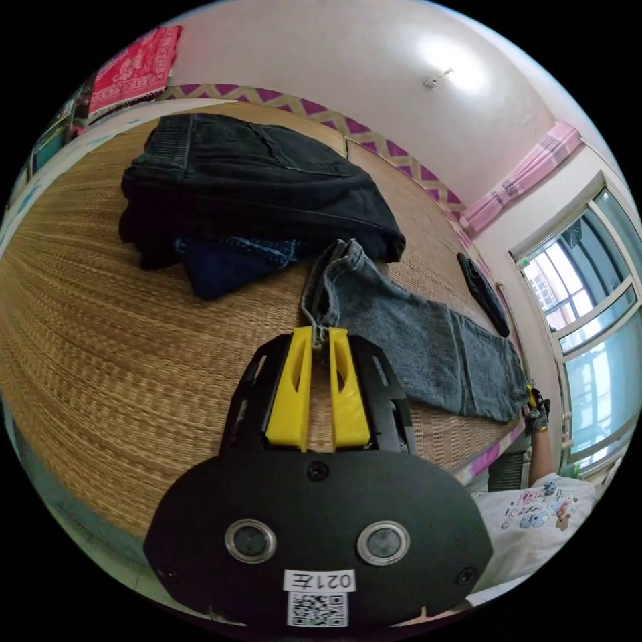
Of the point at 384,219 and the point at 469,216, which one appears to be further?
the point at 469,216

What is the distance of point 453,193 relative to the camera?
1854mm

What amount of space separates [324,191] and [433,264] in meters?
0.60

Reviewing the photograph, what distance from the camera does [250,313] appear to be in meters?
0.24

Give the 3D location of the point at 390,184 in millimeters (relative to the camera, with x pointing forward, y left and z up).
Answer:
(1012, -440, 947)

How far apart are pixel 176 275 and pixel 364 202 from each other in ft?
1.21

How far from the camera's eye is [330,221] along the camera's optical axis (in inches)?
10.67

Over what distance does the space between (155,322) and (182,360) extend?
64 millimetres

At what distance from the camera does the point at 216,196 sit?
0.517ft

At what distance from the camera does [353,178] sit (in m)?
0.32

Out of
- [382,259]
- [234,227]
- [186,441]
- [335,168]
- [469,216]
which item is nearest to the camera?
[186,441]

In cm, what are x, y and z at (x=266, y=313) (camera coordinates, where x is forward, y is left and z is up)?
(25.3, 8.0, 1.8)

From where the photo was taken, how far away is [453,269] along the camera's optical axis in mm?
796

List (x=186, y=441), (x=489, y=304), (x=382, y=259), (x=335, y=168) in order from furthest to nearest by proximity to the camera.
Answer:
(x=489, y=304), (x=382, y=259), (x=335, y=168), (x=186, y=441)

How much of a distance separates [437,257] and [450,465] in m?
0.80

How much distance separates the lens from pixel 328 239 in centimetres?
29.2

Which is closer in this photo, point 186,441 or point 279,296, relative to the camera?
point 186,441

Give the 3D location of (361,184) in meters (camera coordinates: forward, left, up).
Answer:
(0.344, -0.081, 0.312)

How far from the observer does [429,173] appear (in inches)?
67.41

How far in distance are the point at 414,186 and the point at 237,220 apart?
7.242ft

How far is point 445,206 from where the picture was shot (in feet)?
6.76

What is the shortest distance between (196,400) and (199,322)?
9.5cm

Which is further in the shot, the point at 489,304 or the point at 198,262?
the point at 489,304
